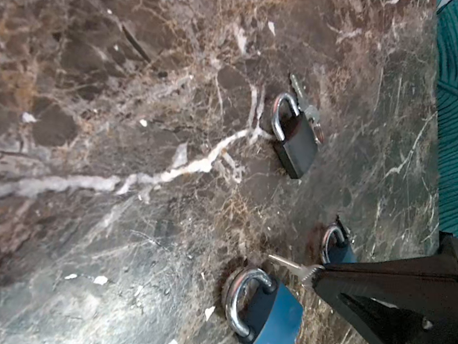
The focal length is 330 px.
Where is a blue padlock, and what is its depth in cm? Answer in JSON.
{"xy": [270, 325], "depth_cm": 20.3}
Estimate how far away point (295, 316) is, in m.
0.22
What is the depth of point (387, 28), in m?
0.32
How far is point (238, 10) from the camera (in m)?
0.18
